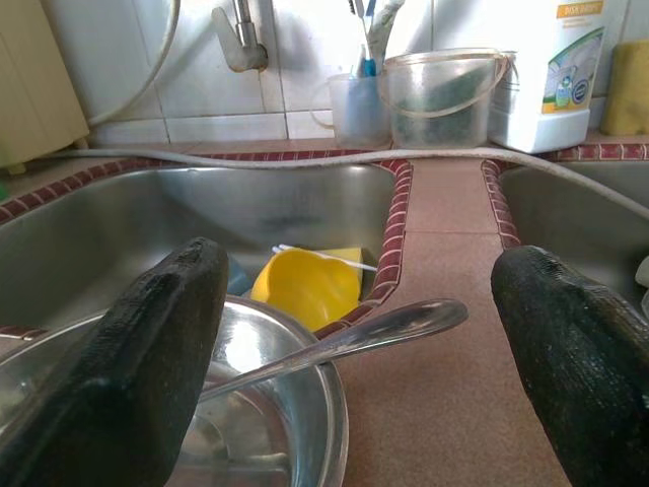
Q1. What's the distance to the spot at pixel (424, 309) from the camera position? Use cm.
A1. approximately 13.5 cm

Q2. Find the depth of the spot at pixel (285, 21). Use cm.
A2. approximately 50.1 cm

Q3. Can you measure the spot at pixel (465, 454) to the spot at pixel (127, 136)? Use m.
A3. approximately 0.643 m

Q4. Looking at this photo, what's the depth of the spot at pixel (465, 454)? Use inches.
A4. approximately 5.4 in

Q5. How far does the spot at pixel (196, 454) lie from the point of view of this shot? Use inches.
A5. approximately 5.9 in

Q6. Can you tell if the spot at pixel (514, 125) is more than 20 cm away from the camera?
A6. yes

